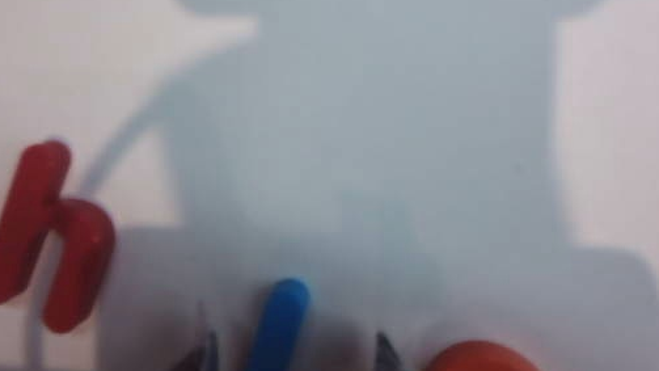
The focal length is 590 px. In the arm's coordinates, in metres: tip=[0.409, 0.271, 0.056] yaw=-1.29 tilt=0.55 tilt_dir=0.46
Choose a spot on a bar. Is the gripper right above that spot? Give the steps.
Bar: pixel (270, 354)
Spot straight below the gripper: (304, 326)
Gap right in the image ≈ -0.007 m
Gap up in the image ≈ -0.005 m
Image right, in the arm's axes = (cos(yaw), sin(yaw)) = (cos(-1.29), sin(-1.29)) = (0.277, -0.961)
Image up, in the arm's axes = (-sin(yaw), cos(yaw)) = (0.961, 0.277)
Move = gap right × image right + gap up × image up = -0.007 × (0.277, -0.961) + (-0.005) × (0.961, 0.277) = (-0.007, 0.005) m
Target = tip + move = (0.409, 0.271) + (-0.007, 0.005) = (0.402, 0.276) m
Length of the move = √((-0.007)² + 0.005²) = 0.009 m
Lined up (within 0.02 m)? 0.009 < 0.02, so yes
